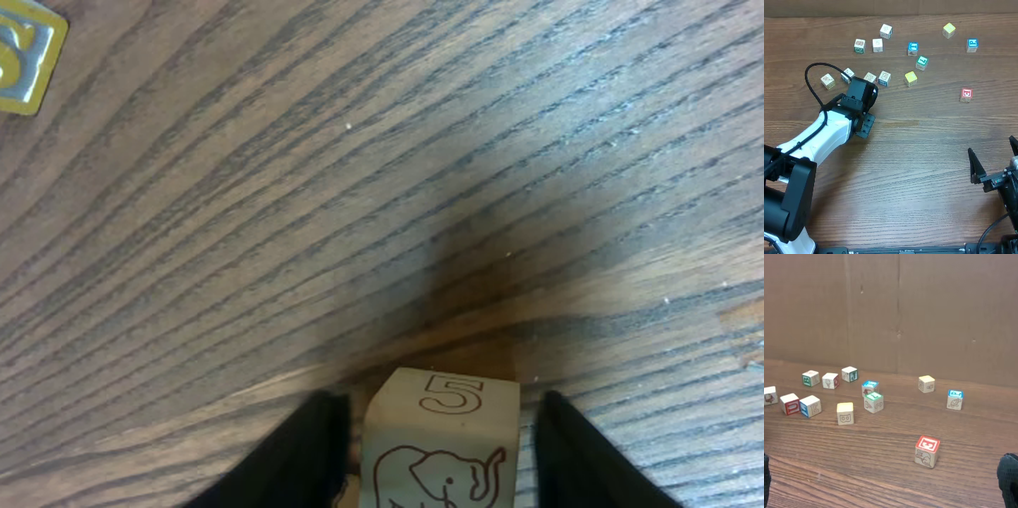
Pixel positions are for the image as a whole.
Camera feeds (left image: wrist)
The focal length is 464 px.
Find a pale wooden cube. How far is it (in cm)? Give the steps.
Location: (439, 454)
Opposite edges: (363, 436), (517, 444)
Apparent size = √((517 - 363)² + (444 - 436)²) = 154 px
Actual size ≈ 3.0 cm
Depth = focal length × actual size / apparent size = 464 × 3.0 / 154 = 9.0 cm
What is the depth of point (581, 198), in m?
0.106
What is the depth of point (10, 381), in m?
0.148
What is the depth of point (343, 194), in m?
0.118
